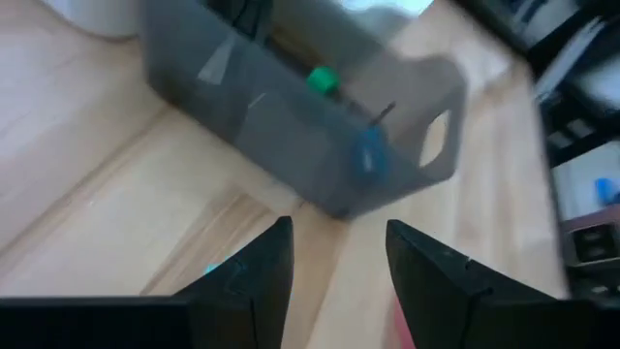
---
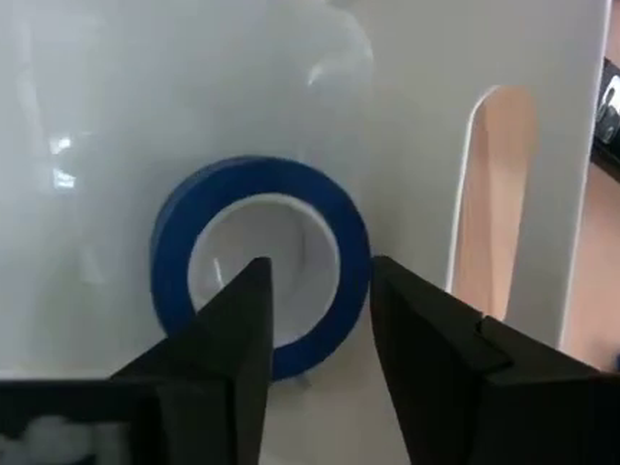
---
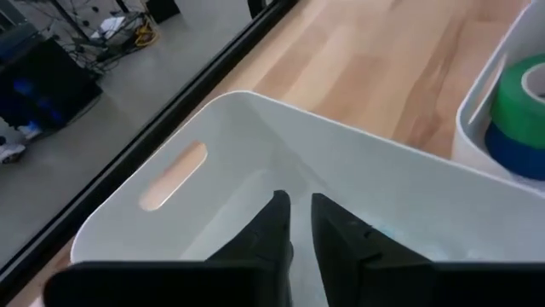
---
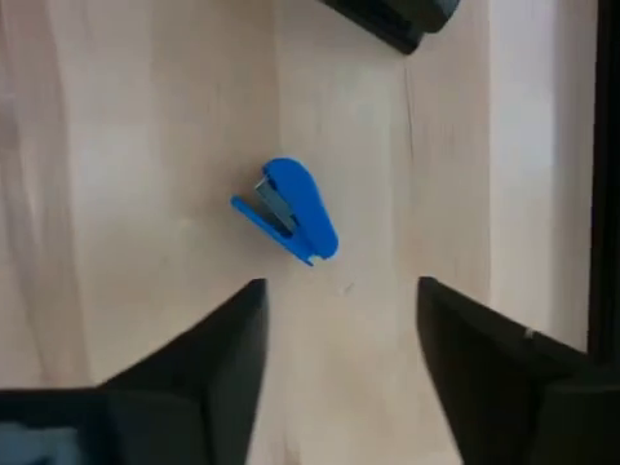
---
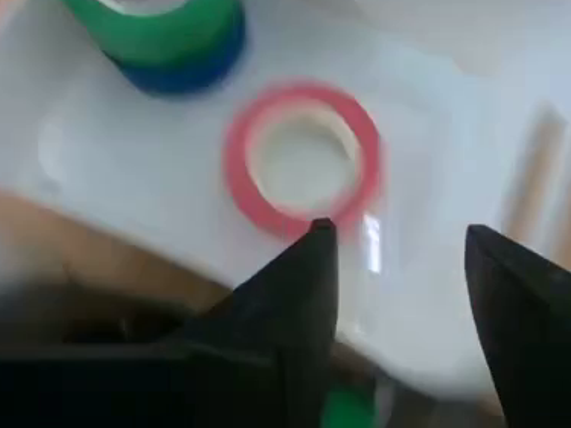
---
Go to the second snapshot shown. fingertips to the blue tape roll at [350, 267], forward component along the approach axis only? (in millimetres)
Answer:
18 millimeters
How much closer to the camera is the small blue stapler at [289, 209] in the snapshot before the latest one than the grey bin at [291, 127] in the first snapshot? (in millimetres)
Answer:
25 millimeters
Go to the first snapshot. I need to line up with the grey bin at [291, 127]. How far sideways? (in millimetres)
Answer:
Left: 22 millimeters
